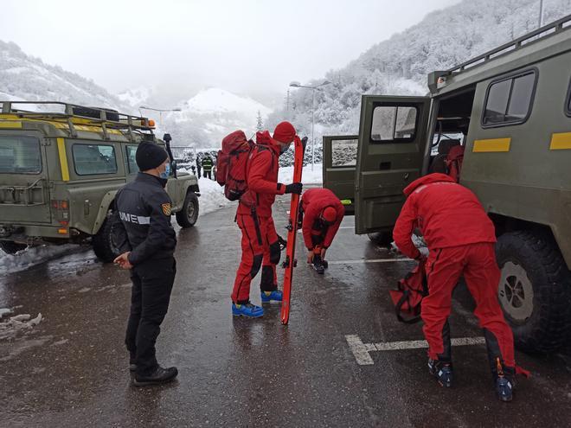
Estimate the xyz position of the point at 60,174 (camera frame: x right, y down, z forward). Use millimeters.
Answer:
(-3017, -535, 4891)

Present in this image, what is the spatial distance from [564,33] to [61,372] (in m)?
4.66

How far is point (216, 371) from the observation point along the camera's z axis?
9.33ft

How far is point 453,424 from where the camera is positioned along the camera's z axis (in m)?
2.23

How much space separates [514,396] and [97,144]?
6.07m

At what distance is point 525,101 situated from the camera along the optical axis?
2.98 meters

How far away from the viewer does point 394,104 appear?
15.6 feet

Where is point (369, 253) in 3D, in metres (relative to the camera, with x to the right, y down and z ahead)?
(1.42, 0.67, 6.13)

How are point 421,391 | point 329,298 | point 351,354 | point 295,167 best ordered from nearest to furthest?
point 421,391 < point 351,354 < point 295,167 < point 329,298

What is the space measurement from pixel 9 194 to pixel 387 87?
268ft

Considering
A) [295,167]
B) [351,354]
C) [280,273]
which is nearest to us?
[351,354]

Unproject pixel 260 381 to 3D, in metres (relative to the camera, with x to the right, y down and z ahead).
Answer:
(-0.18, 1.25, 2.71)

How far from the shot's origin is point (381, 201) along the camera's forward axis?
4.84 m

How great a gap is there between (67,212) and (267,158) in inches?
122

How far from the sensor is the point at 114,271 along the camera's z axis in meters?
5.32

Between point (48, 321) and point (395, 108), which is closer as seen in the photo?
point (48, 321)

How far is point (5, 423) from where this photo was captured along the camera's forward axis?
232cm

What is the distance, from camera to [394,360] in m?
2.94

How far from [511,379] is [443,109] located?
4.13 metres

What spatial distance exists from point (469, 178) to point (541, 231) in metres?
0.90

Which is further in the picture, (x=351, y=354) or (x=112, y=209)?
(x=112, y=209)

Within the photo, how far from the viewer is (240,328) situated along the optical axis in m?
3.54

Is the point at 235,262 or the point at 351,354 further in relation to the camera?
the point at 235,262
